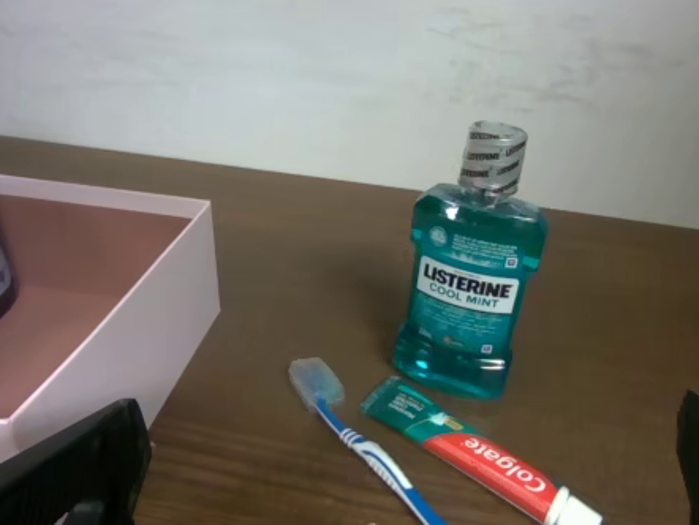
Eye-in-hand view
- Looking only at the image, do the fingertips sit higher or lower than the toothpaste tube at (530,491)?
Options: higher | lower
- higher
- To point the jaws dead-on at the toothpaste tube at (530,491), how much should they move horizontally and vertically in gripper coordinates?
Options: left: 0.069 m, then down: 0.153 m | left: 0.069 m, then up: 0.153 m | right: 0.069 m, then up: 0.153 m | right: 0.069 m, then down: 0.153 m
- right: 0.069 m, then down: 0.153 m
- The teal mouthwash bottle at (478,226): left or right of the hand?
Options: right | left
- right
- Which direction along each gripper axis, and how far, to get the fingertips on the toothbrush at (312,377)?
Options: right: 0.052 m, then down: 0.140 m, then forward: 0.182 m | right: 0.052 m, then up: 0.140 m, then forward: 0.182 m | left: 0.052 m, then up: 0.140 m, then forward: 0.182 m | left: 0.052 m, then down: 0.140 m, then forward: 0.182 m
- left: 0.052 m, then down: 0.140 m, then forward: 0.182 m
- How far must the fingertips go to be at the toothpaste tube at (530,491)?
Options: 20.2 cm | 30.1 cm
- 20.2 cm
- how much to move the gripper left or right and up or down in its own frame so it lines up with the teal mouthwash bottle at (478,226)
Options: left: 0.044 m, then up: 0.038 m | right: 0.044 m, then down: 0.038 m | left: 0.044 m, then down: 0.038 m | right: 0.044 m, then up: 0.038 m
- right: 0.044 m, then down: 0.038 m
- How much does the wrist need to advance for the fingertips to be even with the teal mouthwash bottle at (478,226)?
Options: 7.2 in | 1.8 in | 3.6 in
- 7.2 in
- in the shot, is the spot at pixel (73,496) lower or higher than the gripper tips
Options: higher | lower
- lower
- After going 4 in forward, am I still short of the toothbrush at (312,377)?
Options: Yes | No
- Yes
